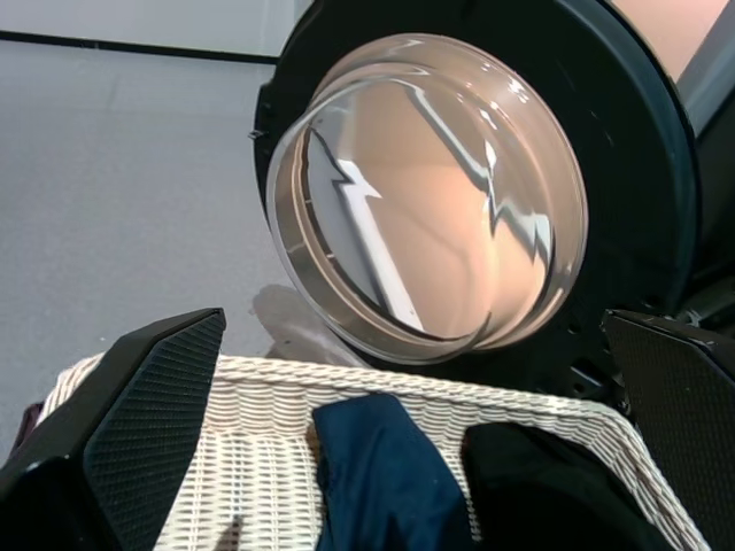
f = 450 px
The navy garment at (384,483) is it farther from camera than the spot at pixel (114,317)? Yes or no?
No.
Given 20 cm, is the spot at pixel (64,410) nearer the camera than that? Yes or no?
Yes.
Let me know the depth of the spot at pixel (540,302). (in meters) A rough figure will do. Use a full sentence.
From where the picture was taken, the spot at pixel (540,302) is about 0.35 m away.
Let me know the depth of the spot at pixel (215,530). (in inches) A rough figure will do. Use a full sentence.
The estimated depth of the spot at pixel (215,530) from the camera is 11 in.
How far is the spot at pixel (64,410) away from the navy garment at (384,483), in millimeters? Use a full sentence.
The 3D distance between the spot at pixel (64,410) and the navy garment at (384,483) comes to 245 mm.
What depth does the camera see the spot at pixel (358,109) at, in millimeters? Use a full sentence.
The spot at pixel (358,109) lies at roughly 351 mm from the camera.
